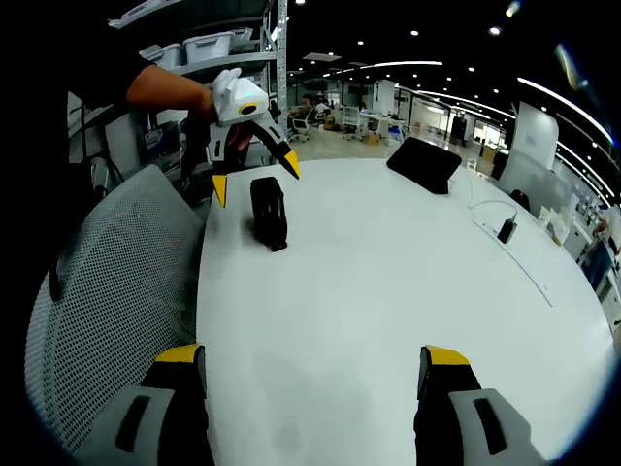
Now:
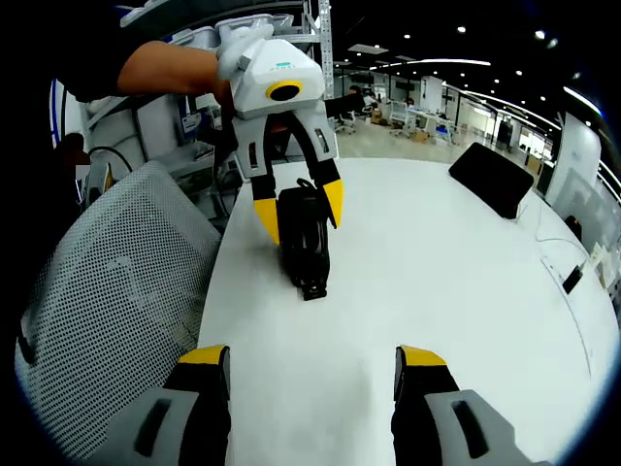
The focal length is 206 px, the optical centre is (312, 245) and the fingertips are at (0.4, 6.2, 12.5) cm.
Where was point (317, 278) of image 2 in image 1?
[282, 237]
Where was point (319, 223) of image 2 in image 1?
[278, 197]
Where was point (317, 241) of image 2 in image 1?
[277, 208]
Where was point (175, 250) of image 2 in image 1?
[169, 238]
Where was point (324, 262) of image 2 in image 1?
[284, 227]
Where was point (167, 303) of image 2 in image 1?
[165, 286]
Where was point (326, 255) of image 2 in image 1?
[284, 221]
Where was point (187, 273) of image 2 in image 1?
[181, 257]
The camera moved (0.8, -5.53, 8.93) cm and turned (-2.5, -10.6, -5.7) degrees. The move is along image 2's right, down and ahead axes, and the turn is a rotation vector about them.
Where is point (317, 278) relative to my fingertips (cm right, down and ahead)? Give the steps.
Match in image 1: (282, 237)
Lens distortion: small
Corrected for the turn = (282, 237) rotated by (2.5, 10.6, 5.7) degrees = (322, 227)
Shift in y = 227 - 278 = -51 px
Pixels from centre = 227 - 245 = -18 px
Depth = (focal length × move down - pixels from centre × move ahead) / shift = (206 × (-5.53) - (-18) × 8.93) / (-51) = (-1139.18 - (-160.74)) / (-51) = -978.44 / (-51) = 19.2 cm
Right of the camera = (x - centre x) × depth / focal length = (317 - 312) × 19.2 / 206 = 0.5 cm
Down from the camera = (y - centre y) × depth / focal length = (278 - 245) × 19.2 / 206 = 3.1 cm
Offset = (right, down, depth) - fingertips = (0.5, 3.1, 19.2) - (0.4, 6.2, 12.5) = (0.1, -3.1, 6.7) cm
Between the fingers? no
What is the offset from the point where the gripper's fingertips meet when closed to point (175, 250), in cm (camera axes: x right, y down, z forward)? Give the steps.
Match in image 1: (169, 238)
Lens distortion: too large to triangulate
Depth by eye ≈ 21.2 cm
Right of the camera ≈ -16.8 cm
Down from the camera ≈ 0.6 cm
Offset = (right, down, depth) - fingertips = (-16.8, 0.6, 21.2) - (0.4, 6.2, 12.5) = (-17.2, -5.6, 8.7) cm
Between the fingers? no
